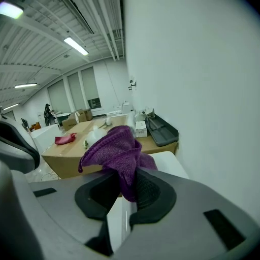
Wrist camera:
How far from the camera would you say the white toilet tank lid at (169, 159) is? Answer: Looks like 0.16m.
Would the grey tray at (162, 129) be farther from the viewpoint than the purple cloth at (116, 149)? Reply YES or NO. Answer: YES.
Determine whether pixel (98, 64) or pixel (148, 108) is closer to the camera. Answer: Should be pixel (148, 108).
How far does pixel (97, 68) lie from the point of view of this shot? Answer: Close to 2.75m.
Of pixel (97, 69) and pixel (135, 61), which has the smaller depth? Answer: Pixel (135, 61) is nearer.
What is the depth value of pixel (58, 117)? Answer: I'd estimate 3.06m.
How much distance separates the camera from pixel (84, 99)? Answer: Roughly 3.24m from the viewpoint.
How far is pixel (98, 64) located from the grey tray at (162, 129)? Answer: ~4.10m
